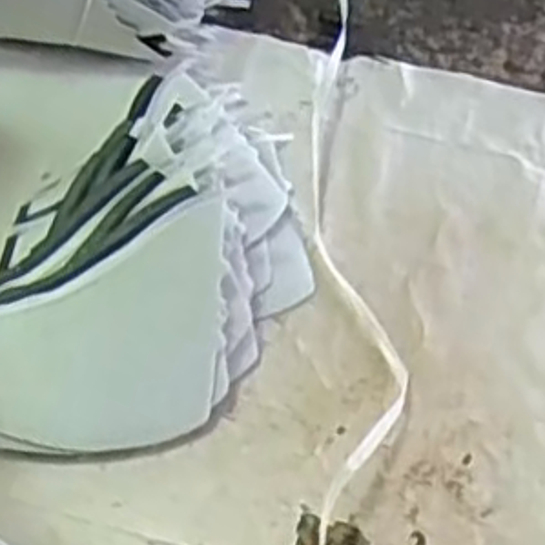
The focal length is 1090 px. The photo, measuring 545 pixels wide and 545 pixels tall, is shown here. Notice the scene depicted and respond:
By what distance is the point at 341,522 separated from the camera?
0.32 meters

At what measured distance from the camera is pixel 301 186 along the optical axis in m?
0.39

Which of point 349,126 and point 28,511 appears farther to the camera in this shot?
point 349,126

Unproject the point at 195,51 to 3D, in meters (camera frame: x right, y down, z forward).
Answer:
(-0.029, -0.085, 0.416)

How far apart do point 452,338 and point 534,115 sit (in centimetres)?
12.2

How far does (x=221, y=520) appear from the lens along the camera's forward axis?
12.18 inches

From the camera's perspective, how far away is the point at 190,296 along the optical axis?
12.67 inches

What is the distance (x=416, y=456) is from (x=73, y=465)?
10.2 centimetres

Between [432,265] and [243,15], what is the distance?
0.14 m

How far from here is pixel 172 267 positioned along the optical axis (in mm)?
320

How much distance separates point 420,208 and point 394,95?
6.0 cm

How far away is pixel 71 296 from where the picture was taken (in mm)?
312

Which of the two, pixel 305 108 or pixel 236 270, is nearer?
pixel 236 270

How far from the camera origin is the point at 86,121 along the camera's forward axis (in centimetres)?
40.0

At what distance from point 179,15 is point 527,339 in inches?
6.80

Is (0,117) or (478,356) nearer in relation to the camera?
(478,356)

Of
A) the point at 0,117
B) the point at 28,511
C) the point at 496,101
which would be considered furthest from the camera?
the point at 496,101

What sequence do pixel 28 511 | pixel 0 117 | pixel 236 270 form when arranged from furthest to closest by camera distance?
pixel 0 117 > pixel 236 270 > pixel 28 511

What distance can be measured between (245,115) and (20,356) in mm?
149

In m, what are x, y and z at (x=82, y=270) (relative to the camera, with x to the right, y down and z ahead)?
(-0.056, -0.001, 0.318)

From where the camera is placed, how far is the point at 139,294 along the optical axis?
12.42 inches

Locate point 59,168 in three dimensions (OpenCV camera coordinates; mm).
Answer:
(-75, -37, 380)

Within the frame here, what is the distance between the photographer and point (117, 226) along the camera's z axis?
32.7 cm
